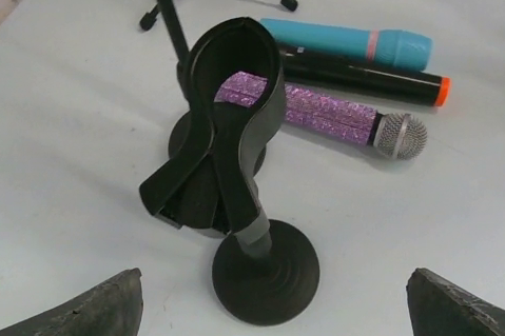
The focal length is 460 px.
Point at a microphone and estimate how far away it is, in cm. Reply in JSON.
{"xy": [397, 48], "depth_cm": 50.5}
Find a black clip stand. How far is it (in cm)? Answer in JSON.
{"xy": [198, 192], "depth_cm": 19.4}
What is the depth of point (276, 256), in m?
0.464
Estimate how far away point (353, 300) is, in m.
0.459
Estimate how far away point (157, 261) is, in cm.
48.0
